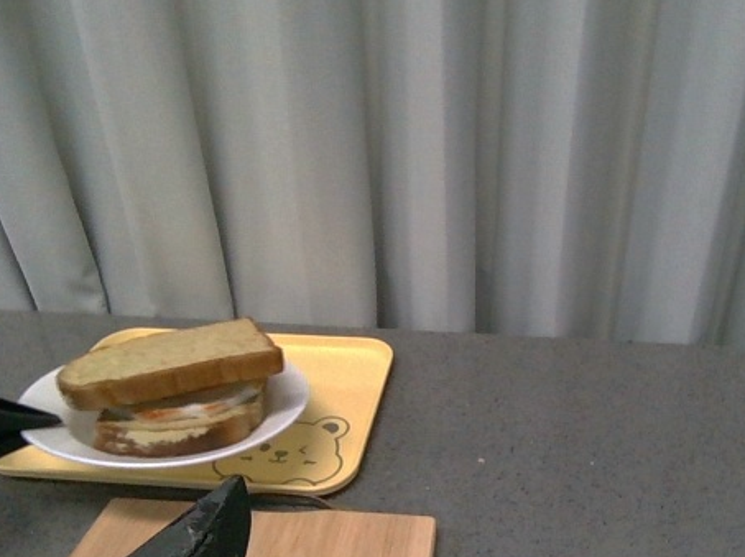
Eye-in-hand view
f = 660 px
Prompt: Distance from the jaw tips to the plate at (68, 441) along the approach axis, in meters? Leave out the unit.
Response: 0.275

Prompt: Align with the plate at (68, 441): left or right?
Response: left

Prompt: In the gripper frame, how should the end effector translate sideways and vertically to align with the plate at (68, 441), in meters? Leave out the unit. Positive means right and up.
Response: -0.270, -0.208

